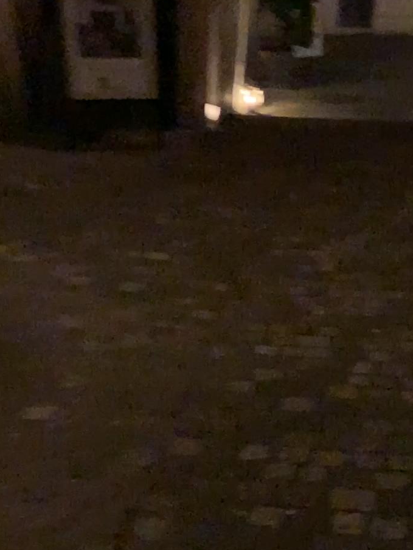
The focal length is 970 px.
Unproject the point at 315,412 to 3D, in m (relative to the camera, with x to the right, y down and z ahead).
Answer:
(0.32, 0.41, 2.85)

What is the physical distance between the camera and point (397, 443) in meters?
2.65

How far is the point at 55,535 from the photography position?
86.2 inches

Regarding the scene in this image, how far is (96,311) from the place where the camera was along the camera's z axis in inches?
138

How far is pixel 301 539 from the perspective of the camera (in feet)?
7.24

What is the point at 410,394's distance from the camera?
2967 mm

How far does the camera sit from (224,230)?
440 centimetres

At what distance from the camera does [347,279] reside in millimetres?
3955

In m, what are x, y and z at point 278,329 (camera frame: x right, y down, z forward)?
(0.26, 0.20, 3.49)

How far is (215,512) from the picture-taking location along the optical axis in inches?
91.1

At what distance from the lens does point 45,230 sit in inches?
168

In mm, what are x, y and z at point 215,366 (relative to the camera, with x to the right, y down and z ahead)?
(28, 300, 3169)
